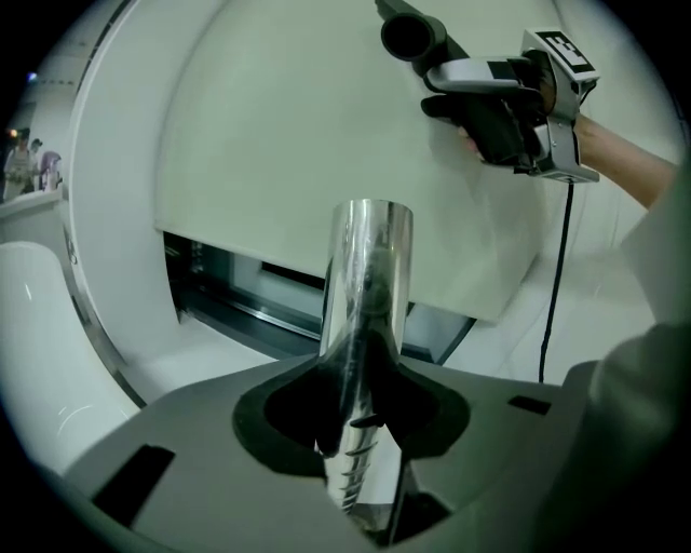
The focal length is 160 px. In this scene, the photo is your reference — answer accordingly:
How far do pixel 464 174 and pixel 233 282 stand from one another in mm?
716

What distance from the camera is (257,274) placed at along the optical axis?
1.846 ft

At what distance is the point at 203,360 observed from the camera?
0.316 metres

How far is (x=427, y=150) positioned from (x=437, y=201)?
0.061m

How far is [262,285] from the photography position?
0.568 meters

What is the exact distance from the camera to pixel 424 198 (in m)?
0.166

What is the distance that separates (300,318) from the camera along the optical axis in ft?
1.736

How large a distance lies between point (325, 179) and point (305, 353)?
0.428m

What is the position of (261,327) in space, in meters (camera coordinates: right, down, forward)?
(-0.258, 0.158, 0.449)

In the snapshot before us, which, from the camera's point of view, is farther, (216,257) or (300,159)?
(216,257)

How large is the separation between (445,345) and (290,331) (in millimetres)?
501

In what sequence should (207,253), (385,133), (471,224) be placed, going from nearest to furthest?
1. (385,133)
2. (471,224)
3. (207,253)

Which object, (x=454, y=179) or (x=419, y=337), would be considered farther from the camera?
(x=419, y=337)

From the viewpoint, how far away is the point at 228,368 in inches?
13.01

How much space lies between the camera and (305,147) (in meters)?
0.150

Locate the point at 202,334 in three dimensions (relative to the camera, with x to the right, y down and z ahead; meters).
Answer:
(-0.429, 0.174, 0.375)

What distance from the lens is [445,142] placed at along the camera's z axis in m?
0.150
